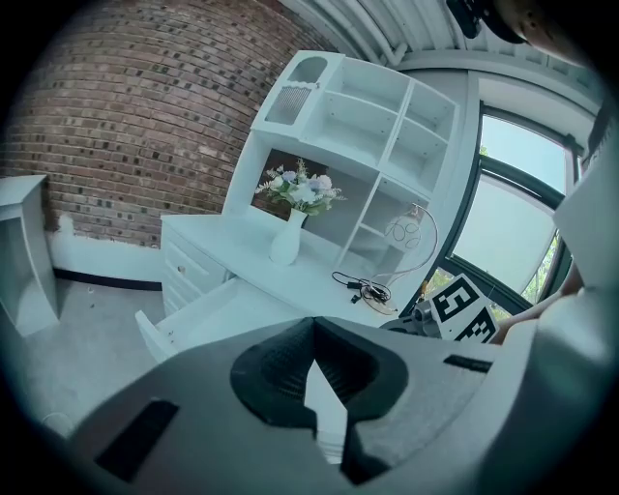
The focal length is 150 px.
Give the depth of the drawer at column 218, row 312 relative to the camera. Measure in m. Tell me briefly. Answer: Roughly 0.355 m from the viewpoint.
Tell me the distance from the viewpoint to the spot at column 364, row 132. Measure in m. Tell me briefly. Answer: Approximately 0.744 m.
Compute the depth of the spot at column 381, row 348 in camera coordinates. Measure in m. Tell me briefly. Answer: 0.054 m.
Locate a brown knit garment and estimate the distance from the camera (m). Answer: I can't spot any brown knit garment.
